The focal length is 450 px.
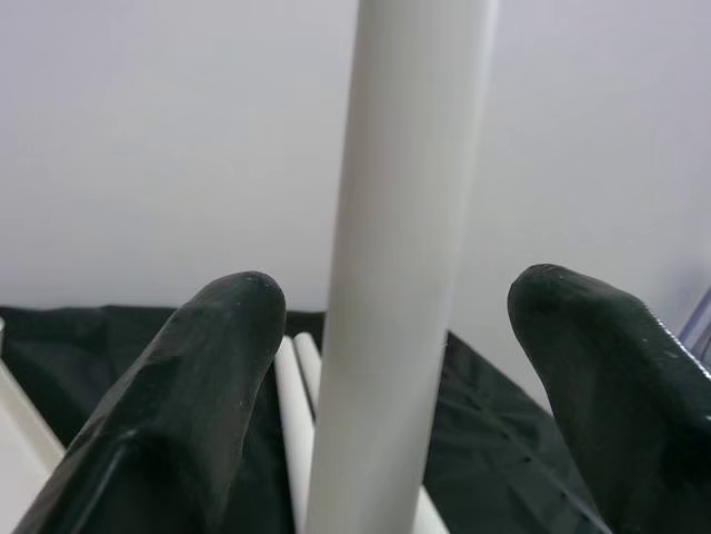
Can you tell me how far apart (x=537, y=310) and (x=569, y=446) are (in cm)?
2.4

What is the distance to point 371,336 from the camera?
0.330 ft

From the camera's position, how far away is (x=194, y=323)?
69 mm

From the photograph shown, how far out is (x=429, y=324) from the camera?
0.330ft

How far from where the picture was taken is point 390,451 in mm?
106

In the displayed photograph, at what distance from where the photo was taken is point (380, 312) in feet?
0.325

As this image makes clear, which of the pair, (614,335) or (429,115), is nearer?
(614,335)

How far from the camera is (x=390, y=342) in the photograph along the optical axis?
100 mm

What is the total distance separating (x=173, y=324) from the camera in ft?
0.231

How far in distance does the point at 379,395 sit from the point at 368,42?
0.074 m

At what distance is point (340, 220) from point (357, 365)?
1.29 inches

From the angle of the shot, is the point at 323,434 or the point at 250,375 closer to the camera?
the point at 250,375

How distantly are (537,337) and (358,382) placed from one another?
1.57 inches

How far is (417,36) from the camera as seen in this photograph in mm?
87

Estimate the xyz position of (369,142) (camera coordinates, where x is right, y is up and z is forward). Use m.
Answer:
(0.001, 0.025, 0.093)

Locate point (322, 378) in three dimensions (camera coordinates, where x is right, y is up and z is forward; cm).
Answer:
(-1.0, -2.8, 11.2)

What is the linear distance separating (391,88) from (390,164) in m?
0.015

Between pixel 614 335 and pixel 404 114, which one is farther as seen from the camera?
pixel 404 114

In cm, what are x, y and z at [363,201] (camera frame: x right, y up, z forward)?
(0.0, 1.3, 9.5)

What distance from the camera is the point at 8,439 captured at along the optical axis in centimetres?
36.5
